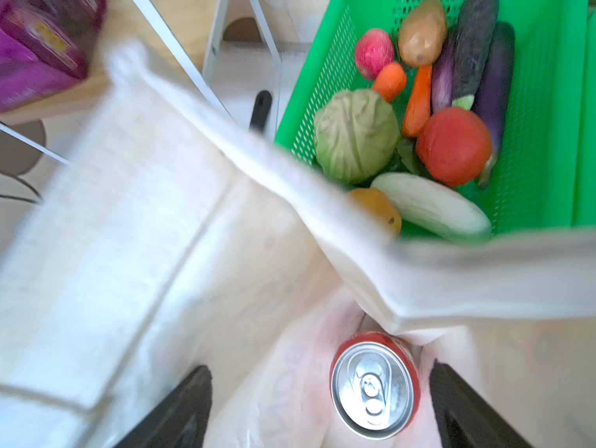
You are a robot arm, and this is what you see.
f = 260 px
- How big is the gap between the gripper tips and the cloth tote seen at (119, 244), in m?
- approx. 0.075 meters
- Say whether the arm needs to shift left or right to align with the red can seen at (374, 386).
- right
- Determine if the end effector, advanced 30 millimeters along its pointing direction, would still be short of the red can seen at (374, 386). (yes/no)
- yes
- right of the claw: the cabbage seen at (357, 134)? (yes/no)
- yes
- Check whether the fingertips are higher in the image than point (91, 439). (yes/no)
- yes
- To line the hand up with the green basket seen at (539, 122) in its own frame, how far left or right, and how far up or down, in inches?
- 8.1 inches to the right / 2.4 inches up
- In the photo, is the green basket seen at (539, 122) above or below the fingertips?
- above
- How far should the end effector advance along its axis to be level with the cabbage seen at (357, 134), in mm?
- approx. 216 millimeters
